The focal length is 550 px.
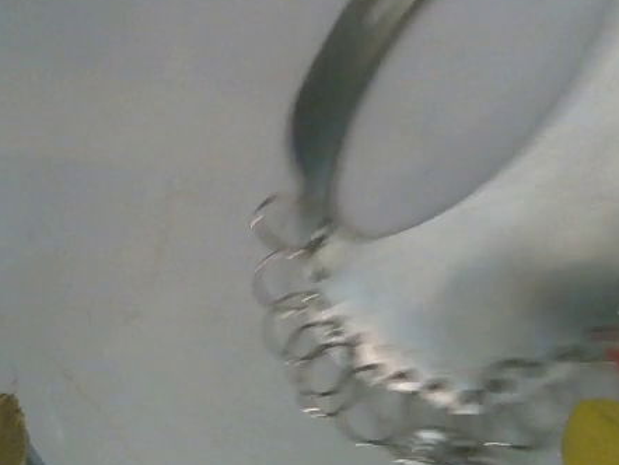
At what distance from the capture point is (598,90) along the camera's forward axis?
137mm

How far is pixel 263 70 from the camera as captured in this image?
0.190 meters

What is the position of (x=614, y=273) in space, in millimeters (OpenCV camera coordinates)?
(74, 10, 136)

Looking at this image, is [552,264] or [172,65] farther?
[172,65]

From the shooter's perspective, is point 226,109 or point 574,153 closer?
point 574,153

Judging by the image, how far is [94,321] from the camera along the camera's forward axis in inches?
9.70

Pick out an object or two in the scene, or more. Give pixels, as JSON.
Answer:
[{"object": "keyring", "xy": [362, 44]}]

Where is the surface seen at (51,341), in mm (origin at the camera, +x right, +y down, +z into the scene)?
(-128, 54, 266)

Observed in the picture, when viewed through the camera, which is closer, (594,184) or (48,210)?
(594,184)

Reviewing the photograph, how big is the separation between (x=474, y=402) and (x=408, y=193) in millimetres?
62

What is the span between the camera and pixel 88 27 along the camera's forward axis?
0.791ft

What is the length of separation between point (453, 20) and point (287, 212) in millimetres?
77

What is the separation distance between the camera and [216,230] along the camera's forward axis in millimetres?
204

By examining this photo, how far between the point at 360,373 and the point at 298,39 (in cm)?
11.0

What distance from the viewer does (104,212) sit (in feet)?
0.786

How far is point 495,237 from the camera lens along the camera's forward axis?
151mm

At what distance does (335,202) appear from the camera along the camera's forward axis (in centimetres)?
17.6

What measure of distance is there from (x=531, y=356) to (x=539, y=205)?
0.040 metres
